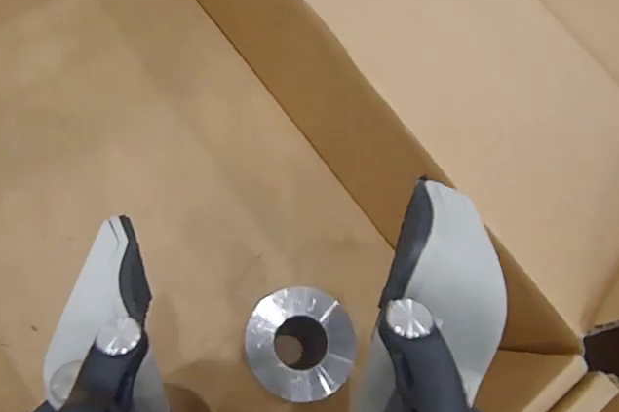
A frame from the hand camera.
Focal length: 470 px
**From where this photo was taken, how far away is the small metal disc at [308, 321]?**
Somewhere near 19.4 centimeters.

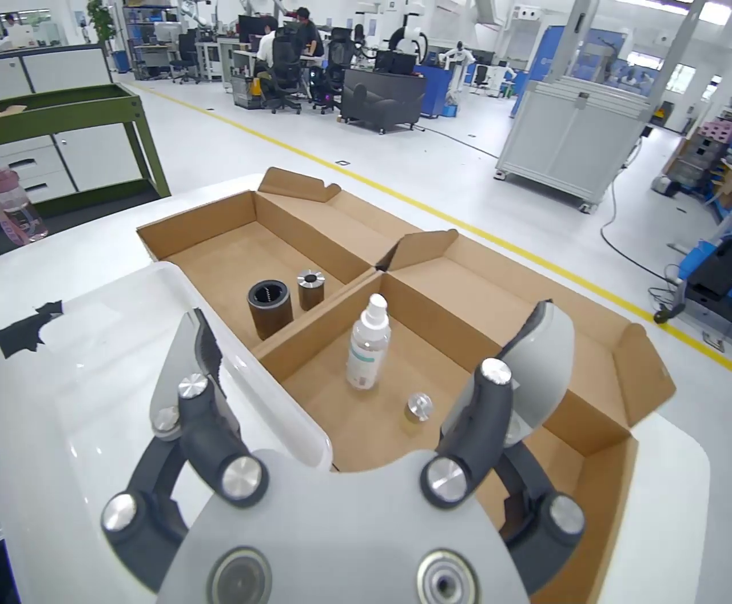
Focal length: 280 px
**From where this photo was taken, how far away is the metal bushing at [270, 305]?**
Somewhere near 32.1 centimeters.

